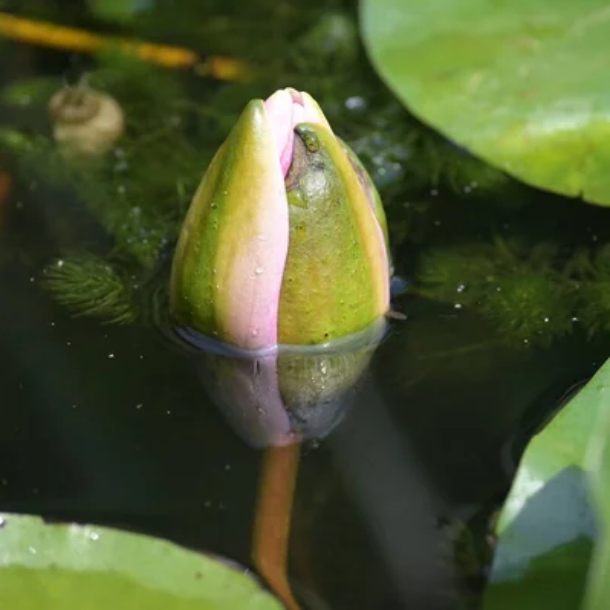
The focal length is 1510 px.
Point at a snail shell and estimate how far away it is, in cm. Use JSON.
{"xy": [84, 121], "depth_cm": 27.1}
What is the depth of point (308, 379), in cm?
21.7
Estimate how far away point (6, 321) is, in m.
0.235
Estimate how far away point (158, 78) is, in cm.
29.0
